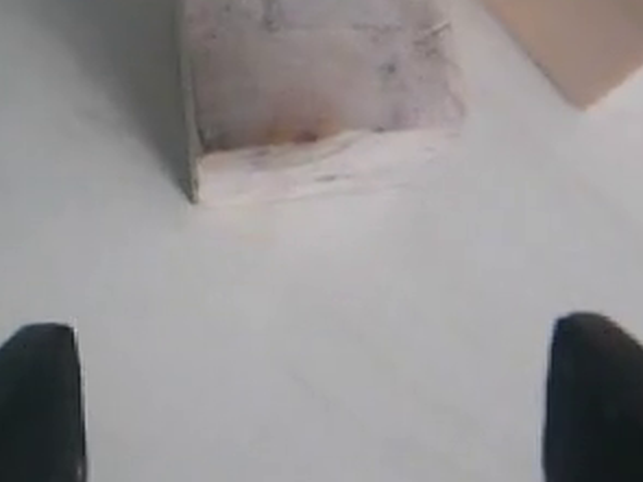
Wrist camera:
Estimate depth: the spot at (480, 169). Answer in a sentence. Seen from the camera, the spot at (480, 169) lies at a depth of 19.5 centimeters.
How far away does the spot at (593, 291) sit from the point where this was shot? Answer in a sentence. Seen from the camera, the spot at (593, 291) lies at a depth of 19.4 centimeters.
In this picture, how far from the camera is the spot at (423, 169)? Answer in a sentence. Looking through the camera, the spot at (423, 169) is about 19.4 centimeters away.
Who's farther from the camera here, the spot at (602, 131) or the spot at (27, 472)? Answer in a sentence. Given the spot at (602, 131) and the spot at (27, 472), the farther one from the lens is the spot at (602, 131).
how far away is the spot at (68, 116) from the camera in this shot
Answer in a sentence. Measured from the camera, the spot at (68, 116) is 18.8 centimeters away.
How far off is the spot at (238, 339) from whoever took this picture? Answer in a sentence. The z-distance from the camera to the spot at (238, 339) is 18.5 centimeters.
